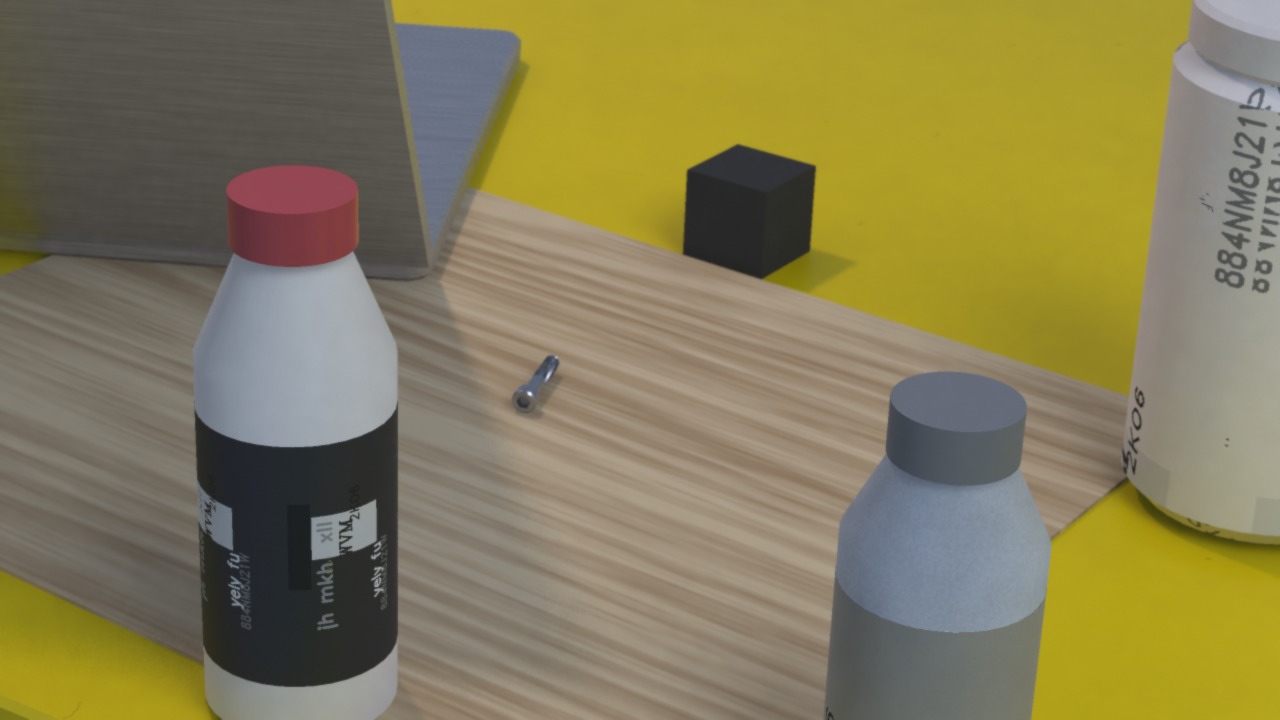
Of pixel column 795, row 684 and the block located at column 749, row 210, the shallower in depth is pixel column 795, row 684.
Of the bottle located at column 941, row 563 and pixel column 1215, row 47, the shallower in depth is the bottle located at column 941, row 563.
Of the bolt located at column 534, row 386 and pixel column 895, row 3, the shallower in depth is the bolt located at column 534, row 386.
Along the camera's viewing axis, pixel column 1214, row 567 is 748 mm out.
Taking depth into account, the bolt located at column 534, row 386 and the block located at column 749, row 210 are 129 mm apart.
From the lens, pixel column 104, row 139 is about 848 mm away.
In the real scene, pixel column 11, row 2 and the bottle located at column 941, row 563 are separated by 359 mm, point to point.
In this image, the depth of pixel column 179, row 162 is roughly 855 mm.
